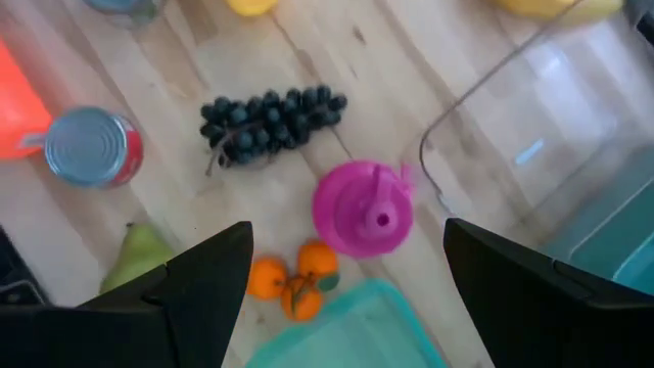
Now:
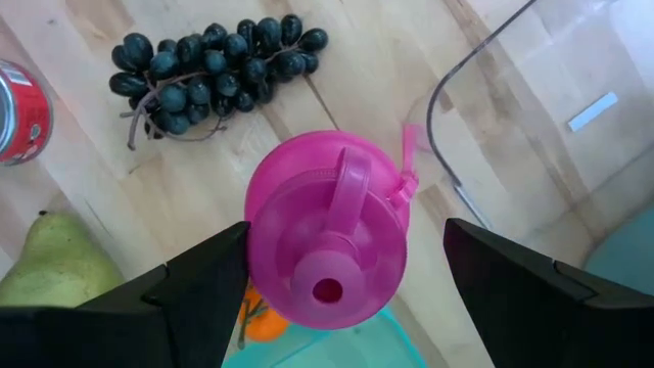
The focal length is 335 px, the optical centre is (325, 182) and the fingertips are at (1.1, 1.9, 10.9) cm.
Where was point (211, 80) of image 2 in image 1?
[270, 127]
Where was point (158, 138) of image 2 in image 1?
[227, 168]
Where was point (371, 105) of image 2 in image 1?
[377, 146]
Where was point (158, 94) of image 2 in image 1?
[232, 137]
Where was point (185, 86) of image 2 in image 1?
[253, 131]
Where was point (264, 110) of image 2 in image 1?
[301, 150]
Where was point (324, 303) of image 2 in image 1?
[381, 225]
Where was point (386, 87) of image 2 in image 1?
[387, 134]
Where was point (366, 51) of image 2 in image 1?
[373, 110]
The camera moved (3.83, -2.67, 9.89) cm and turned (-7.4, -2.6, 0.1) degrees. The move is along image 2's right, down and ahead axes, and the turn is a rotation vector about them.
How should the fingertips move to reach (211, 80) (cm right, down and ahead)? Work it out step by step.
Same point in image 1: (270, 127)
Lens distortion: small
With the camera's turn undone = (270, 127) rotated by (7.4, 2.6, -0.1) degrees = (284, 82)
Disparity in x = 284 - 211 = 73 px
Pixels from centre = 284 - 325 = -41 px
Depth = (focal length * move right - pixels from centre * move ahead) / disparity = (335 * 3.83 - (-41) * 9.89) / 73 = (1283.05 - (-405.49)) / 73 = 1688.54 / 73 = 23.1 cm
Right of the camera: about -8.0 cm
Down from the camera: about -7.1 cm
From the fingertips = (right, down, depth) - fingertips = (-8.0, -7.1, 23.1) - (1.1, 1.9, 10.9) = (-9.1, -9.0, 12.2) cm
If I closed now, would that point be between the fingertips? no
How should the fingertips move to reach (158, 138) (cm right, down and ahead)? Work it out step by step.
Same point in image 1: (227, 168)
Lens distortion: small
With the camera's turn undone = (227, 168) rotated by (7.4, 2.6, -0.1) degrees = (242, 125)
Disparity in x = 242 - 158 = 84 px
Pixels from centre = 242 - 325 = -83 px
Depth = (focal length * move right - pixels from centre * move ahead) / disparity = (335 * 3.83 - (-83) * 9.89) / 84 = (1283.05 - (-820.87)) / 84 = 2103.92 / 84 = 25.0 cm
Right of the camera = (x - centre x) * depth / focal length = (158 - 325) * 25.0 / 335 = -12.5 cm
Down from the camera = (y - centre y) * depth / focal length = (138 - 182) * 25.0 / 335 = -3.3 cm
From the fingertips = (right, down, depth) - fingertips = (-12.5, -3.3, 25.0) - (1.1, 1.9, 10.9) = (-13.6, -5.2, 14.1) cm
If I closed now, would that point be between the fingertips? no
